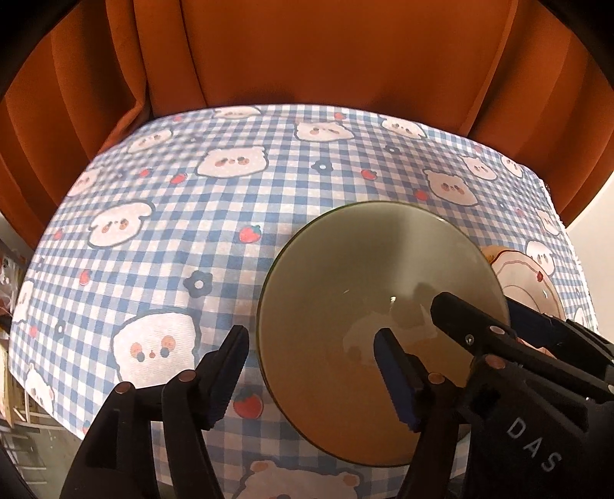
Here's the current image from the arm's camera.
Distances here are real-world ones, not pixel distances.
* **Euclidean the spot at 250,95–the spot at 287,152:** 22 centimetres
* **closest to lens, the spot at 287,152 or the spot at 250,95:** The spot at 287,152
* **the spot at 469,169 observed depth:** 36 centimetres
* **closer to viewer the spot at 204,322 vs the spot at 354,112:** The spot at 204,322
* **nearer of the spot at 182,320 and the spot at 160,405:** The spot at 160,405
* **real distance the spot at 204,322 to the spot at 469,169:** 51 centimetres
